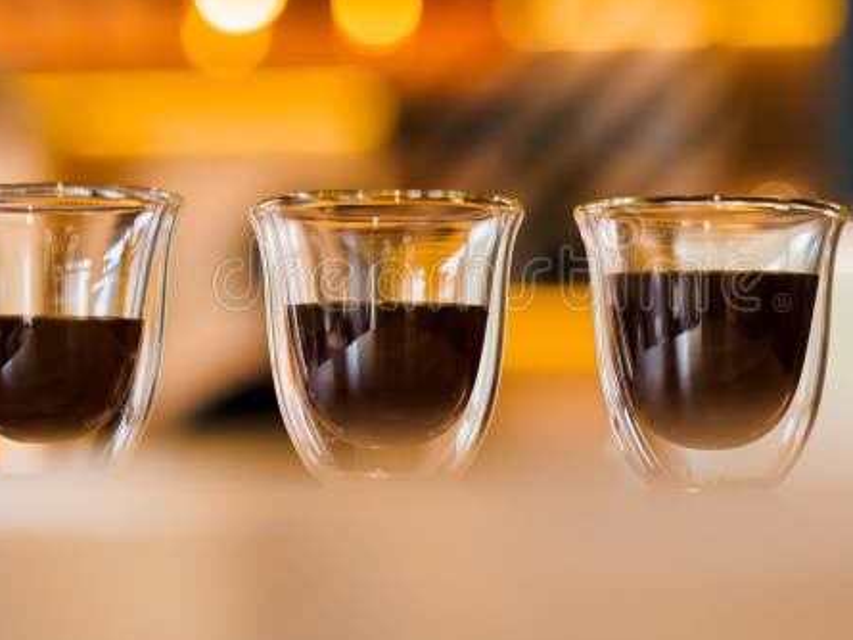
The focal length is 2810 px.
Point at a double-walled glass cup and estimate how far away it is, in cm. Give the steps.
Pixel: (45, 319)
Opposite edges: (41, 184), (45, 468)
Size in pixels = √((45 − 41)² + (468 − 184)²) = 284 px
Physical size ≈ 6.5 cm
Depth = focal length × physical size / size in pixels = 2810 × 6.5 / 284 = 64.3 cm
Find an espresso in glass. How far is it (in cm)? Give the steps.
Pixel: (386, 324)
Opposite edges: (382, 478), (390, 190)
Size in pixels = √((390 − 382)² + (478 − 190)²) = 288 px
Physical size ≈ 6.5 cm
Depth = focal length × physical size / size in pixels = 2810 × 6.5 / 288 = 63.4 cm
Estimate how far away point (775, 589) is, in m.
0.576
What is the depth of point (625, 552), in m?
0.584
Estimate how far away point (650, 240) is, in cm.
63.0
